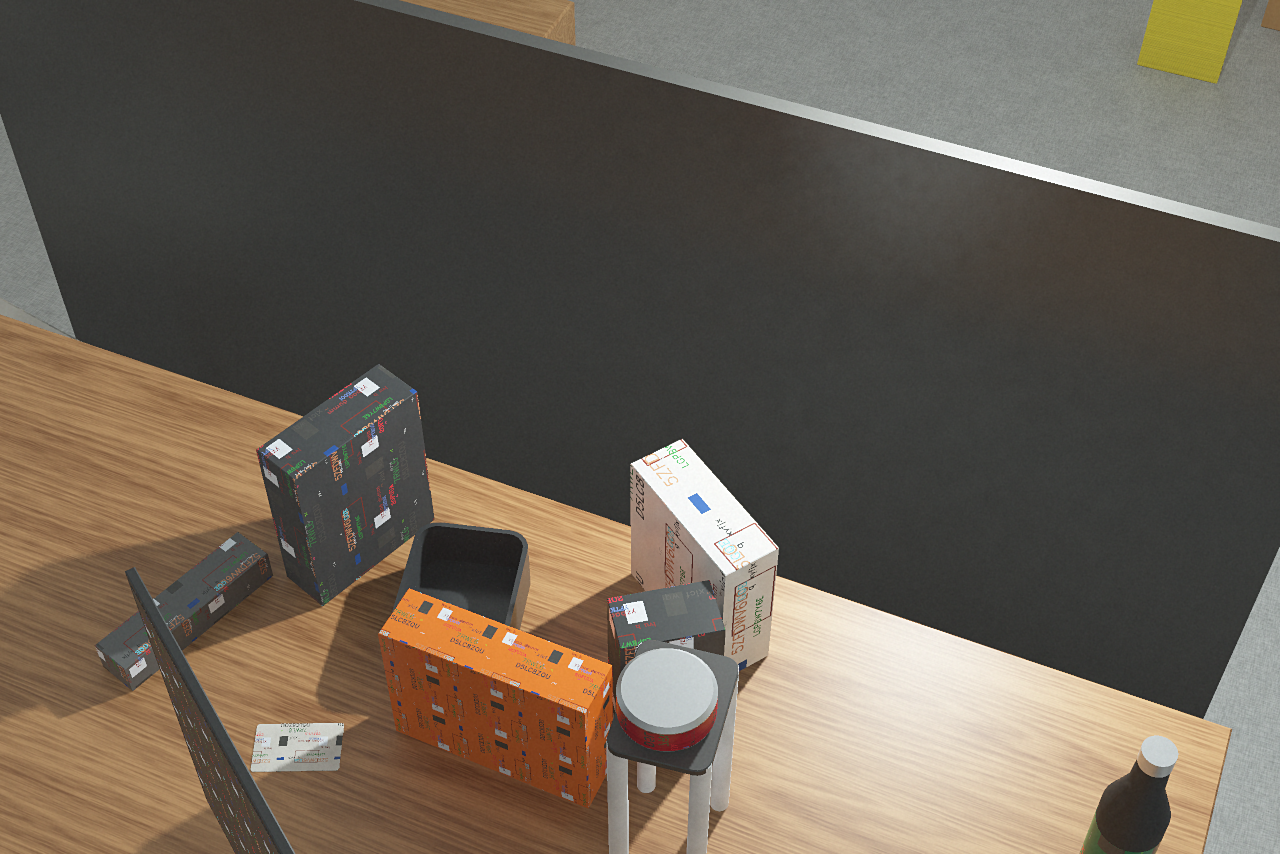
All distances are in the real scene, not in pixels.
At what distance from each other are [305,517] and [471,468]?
75.1cm

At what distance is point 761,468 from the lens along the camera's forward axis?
2.20m

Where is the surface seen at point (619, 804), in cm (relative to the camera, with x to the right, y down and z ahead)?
(-1.8, 32.9, 150.8)

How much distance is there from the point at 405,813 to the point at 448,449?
86.2 centimetres

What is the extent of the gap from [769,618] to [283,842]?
27.27 inches

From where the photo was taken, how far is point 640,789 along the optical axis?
1.67 meters

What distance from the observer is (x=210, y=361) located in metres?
2.54

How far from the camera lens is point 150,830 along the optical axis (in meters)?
1.64

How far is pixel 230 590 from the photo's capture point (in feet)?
5.89

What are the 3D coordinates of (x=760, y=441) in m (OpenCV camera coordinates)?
(0.150, 0.018, 2.163)

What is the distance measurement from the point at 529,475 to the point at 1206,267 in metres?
1.03

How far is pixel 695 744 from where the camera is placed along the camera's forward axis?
1.44 m

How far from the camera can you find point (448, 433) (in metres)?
2.42

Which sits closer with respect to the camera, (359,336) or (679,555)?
(679,555)

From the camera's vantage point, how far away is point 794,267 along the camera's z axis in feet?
6.34

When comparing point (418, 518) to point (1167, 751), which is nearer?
point (1167, 751)
